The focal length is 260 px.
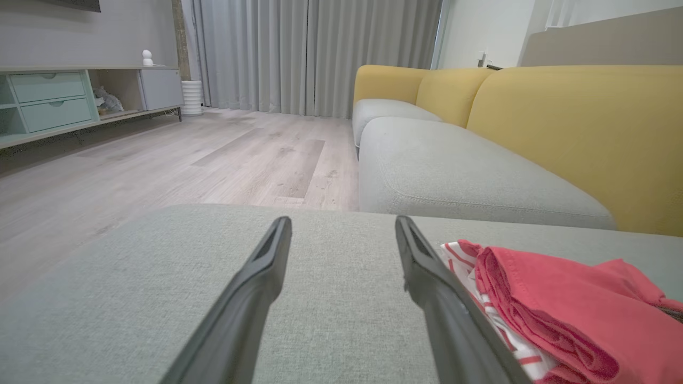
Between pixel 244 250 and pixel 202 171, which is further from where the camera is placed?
pixel 202 171

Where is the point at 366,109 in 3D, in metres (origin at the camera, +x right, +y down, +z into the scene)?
(0.186, -0.683, 1.892)

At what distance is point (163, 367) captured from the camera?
0.536ft

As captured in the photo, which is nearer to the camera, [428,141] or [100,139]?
[428,141]

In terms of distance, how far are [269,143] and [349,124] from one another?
1325 millimetres

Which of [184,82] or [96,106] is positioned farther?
[184,82]

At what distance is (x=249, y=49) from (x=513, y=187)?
3.53 meters

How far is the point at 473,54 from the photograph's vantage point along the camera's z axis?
2110 millimetres

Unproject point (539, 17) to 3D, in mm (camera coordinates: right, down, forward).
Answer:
(1134, -1062, 1418)

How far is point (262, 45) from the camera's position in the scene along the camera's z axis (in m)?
3.15

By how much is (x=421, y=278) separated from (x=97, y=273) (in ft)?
1.02

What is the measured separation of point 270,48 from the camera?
3165mm

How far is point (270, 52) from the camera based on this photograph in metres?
3.19

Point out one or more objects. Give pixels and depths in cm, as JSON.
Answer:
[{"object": "garment", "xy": [560, 304], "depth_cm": 17.5}, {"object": "pale cabinet", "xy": [54, 101], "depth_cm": 134.7}]

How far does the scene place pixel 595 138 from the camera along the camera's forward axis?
69.8cm

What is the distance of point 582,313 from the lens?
16.8cm

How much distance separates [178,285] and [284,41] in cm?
359.4

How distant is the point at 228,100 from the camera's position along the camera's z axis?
3413mm
